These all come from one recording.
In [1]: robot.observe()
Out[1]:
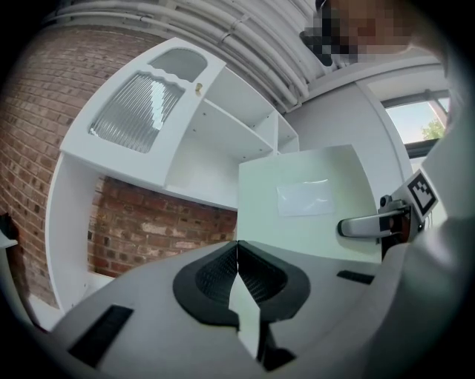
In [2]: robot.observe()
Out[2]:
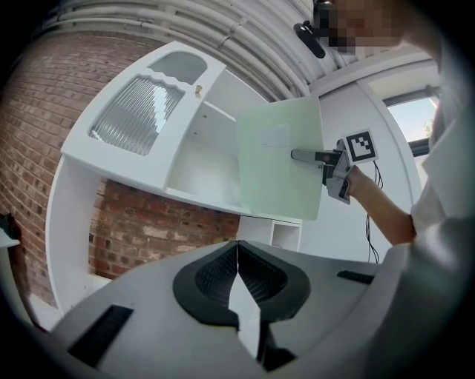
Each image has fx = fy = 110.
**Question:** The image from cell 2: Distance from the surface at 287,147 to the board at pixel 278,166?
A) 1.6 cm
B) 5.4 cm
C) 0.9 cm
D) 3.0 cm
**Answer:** B

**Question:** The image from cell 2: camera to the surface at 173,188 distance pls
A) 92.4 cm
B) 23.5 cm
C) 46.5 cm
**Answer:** C

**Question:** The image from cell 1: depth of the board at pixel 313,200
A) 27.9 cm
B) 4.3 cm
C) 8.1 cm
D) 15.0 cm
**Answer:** D

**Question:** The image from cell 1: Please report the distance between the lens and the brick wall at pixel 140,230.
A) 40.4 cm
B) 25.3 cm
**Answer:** A

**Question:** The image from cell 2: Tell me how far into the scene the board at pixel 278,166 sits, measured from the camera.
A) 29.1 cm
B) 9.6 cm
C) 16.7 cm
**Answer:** A

